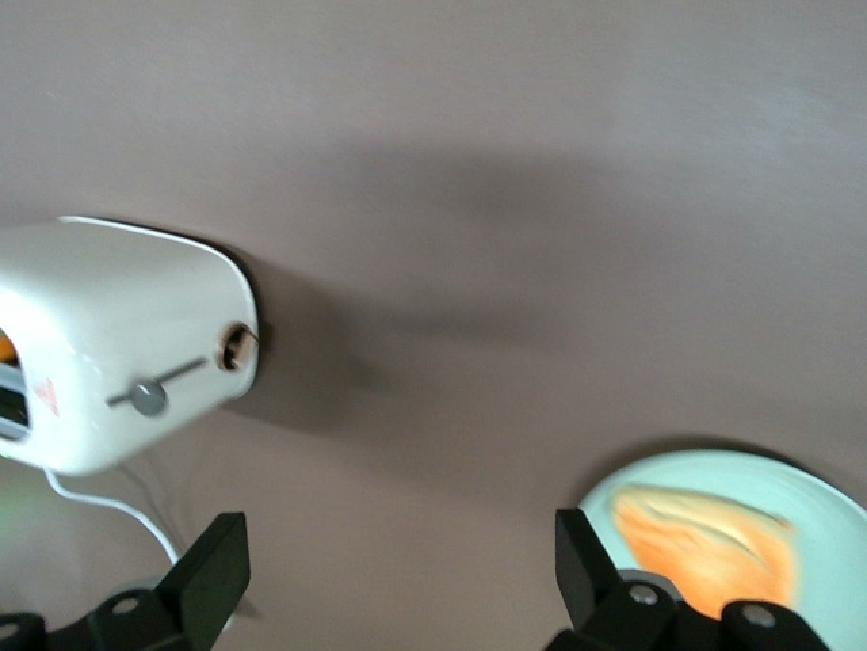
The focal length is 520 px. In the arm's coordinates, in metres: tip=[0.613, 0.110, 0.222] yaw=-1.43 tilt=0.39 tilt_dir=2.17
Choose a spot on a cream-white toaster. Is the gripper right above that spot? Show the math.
Cream-white toaster: pixel (123, 319)
Spot straight below the gripper: (541, 310)
Offset right in the picture ≈ -0.233 m
Offset up in the picture ≈ 0.010 m
Picture right, in the arm's axes = (cos(yaw), sin(yaw)) = (cos(-1.43), sin(-1.43)) = (0.140, -0.990)
Picture up, in the arm's axes = (-sin(yaw), cos(yaw)) = (0.990, 0.140)
Move = offset right · picture right + offset up · picture up = -0.233 · (0.140, -0.990) + 0.010 · (0.990, 0.140) = (-0.023, 0.232) m
Target = tip + move = (0.613, 0.110) + (-0.023, 0.232) = (0.590, 0.342) m
Distance to move = √((-0.023)² + 0.232²) = 0.233 m
Lined up (within 0.02 m)? 0.233 ≥ 0.02, so no
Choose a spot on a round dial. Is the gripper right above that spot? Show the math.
Round dial: pixel (240, 347)
Spot straight below the gripper: (541, 310)
Offset right in the picture ≈ -0.222 m
Offset up in the picture ≈ -0.035 m
Picture right, in the arm's axes = (cos(yaw), sin(yaw)) = (cos(-1.43), sin(-1.43)) = (0.140, -0.990)
Picture up, in the arm's axes = (-sin(yaw), cos(yaw)) = (0.990, 0.140)
Move = offset right · picture right + offset up · picture up = -0.222 · (0.140, -0.990) + (-0.035) · (0.990, 0.140) = (-0.066, 0.215) m
Target = tip + move = (0.613, 0.110) + (-0.066, 0.215) = (0.547, 0.325) m
Distance to move = √((-0.066)² + 0.215²) = 0.225 m
Lined up (within 0.02 m)? 0.225 ≥ 0.02, so no
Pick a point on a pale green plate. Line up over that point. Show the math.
Pale green plate: pixel (813, 495)
Spot straight below the gripper: (541, 310)
Offset right in the picture ≈ 0.175 m
Offset up in the picture ≈ -0.105 m
Picture right, in the arm's axes = (cos(yaw), sin(yaw)) = (cos(-1.43), sin(-1.43)) = (0.140, -0.990)
Picture up, in the arm's axes = (-sin(yaw), cos(yaw)) = (0.990, 0.140)
Move = offset right · picture right + offset up · picture up = 0.175 · (0.140, -0.990) + (-0.105) · (0.990, 0.140) = (-0.079, -0.188) m
Target = tip + move = (0.613, 0.110) + (-0.079, -0.188) = (0.534, -0.078) m
Distance to move = √((-0.079)² + (-0.188)²) = 0.204 m
Lined up to begin with (within 0.02 m)? 0.204 ≥ 0.02, so no
